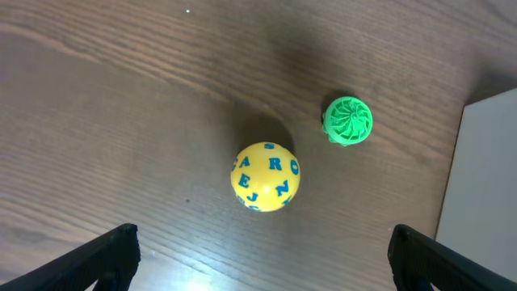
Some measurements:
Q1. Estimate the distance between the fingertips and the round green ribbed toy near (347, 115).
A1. 21.4 centimetres

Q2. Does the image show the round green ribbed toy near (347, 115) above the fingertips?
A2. yes

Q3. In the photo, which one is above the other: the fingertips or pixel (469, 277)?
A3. the fingertips

